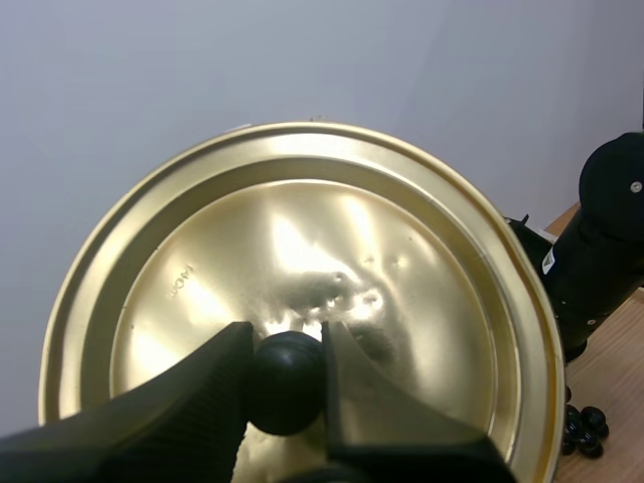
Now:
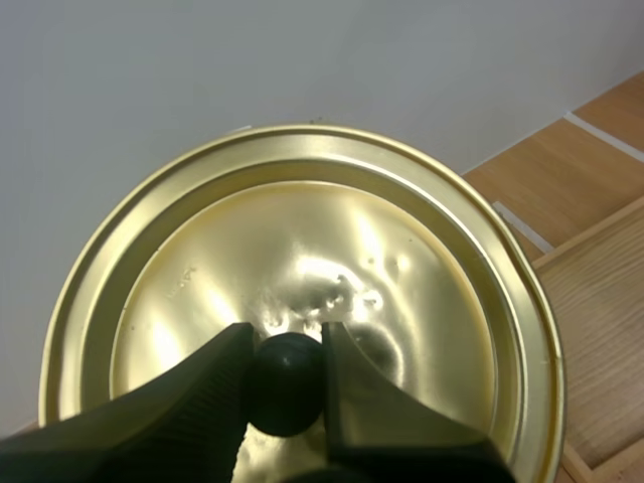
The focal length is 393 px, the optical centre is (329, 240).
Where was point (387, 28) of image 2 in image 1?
hidden
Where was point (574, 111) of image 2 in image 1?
[545, 228]
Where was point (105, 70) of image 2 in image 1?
hidden
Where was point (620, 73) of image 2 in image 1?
[572, 195]
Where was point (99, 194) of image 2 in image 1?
hidden
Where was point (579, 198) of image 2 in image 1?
hidden
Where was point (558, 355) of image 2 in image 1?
moved
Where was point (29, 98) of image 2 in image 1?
hidden
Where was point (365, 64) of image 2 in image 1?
hidden
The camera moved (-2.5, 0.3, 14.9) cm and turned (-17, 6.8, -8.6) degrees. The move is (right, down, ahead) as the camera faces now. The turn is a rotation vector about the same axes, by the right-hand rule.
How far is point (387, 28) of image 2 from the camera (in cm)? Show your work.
Match in image 1: hidden, so can't triangulate
Depth ≈ 30.8 cm
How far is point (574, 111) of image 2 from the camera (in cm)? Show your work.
Match in image 1: (545, 228)
Lens distortion: small
Without the rotation = (545, 228) rotated by (17, -6.8, 8.6) degrees = (503, 141)
Disparity in x = 503 − 574 = -71 px
Pixels from centre = 503 − 329 = 174 px
Depth = (focal length × move right − pixels from centre × move ahead) / disparity = (393 × (-2.5) − 174 × 14.9) / (-71) = (-982.5 − 2592.6) / (-71) = -3575.1 / (-71) = 50.4 cm
